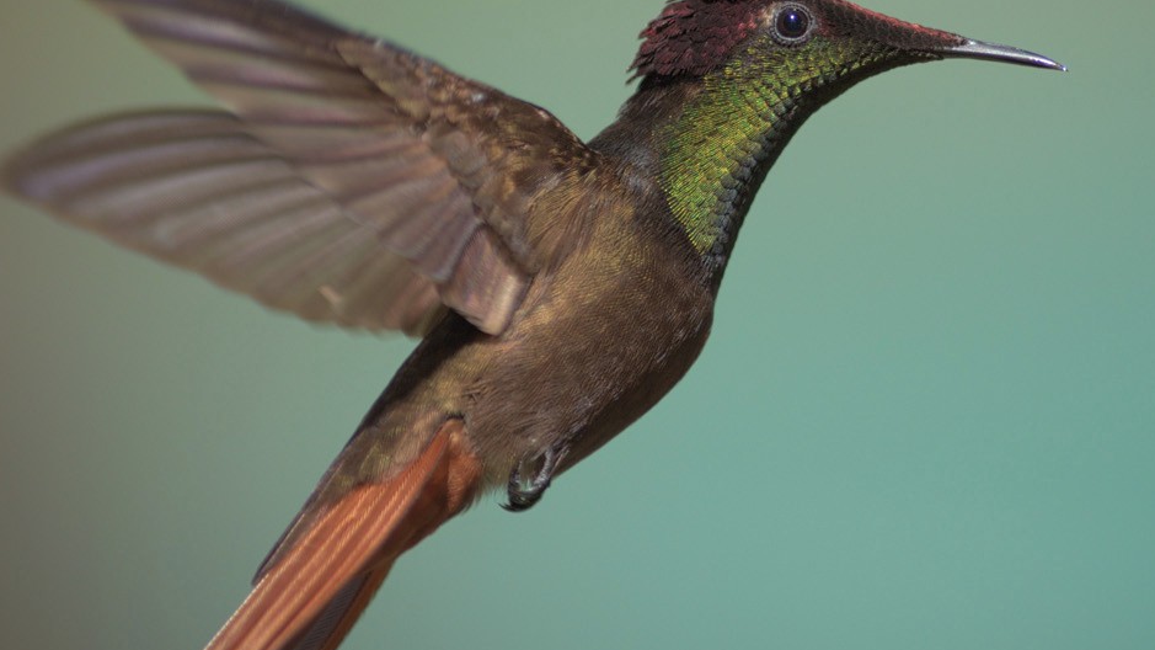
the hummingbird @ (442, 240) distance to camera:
16.7 centimeters
